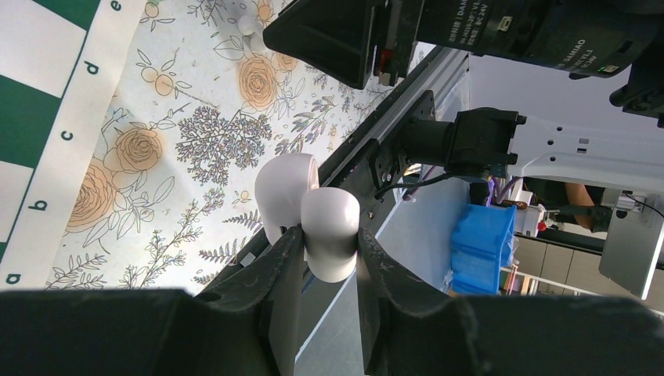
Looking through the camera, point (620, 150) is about 33.2 cm away.
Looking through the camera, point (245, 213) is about 28.0 cm away.
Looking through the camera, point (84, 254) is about 18.9 cm away.
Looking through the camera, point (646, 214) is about 84.2 cm away.
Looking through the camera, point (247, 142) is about 26.9 cm away.
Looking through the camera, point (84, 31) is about 17.0 cm away.
